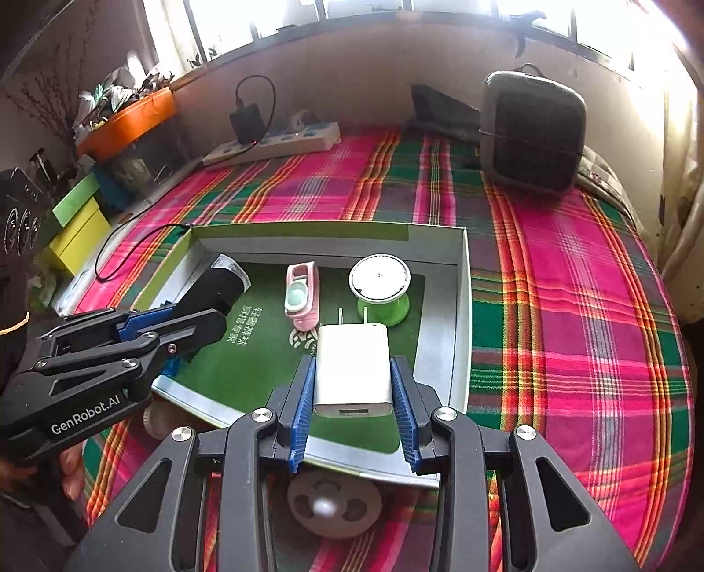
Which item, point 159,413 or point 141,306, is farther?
point 141,306

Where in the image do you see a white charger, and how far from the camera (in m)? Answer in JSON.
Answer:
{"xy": [353, 364], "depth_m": 0.112}

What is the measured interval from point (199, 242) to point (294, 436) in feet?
0.771

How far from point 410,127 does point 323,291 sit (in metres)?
0.366

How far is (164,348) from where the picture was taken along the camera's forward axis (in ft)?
0.342

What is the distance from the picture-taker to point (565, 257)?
180 mm

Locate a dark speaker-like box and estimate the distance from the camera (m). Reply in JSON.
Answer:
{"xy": [532, 127], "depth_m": 0.180}

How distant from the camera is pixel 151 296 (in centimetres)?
19.0

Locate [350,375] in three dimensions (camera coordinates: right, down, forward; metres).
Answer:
(0.000, 0.033, 0.108)

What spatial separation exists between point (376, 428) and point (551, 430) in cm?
10.3

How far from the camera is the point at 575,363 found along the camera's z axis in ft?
0.416

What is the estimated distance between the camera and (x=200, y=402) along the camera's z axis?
15.2 cm

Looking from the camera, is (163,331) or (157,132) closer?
(163,331)

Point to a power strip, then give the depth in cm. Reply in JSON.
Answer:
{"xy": [272, 142], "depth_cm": 37.5}

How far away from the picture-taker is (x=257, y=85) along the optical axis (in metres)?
0.380

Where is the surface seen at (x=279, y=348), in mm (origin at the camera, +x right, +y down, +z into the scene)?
(-46, 35, 170)

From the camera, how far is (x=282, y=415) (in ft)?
0.254

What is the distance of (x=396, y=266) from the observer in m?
0.153

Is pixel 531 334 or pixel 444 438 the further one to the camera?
pixel 531 334

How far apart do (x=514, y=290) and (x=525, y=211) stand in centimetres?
11.1
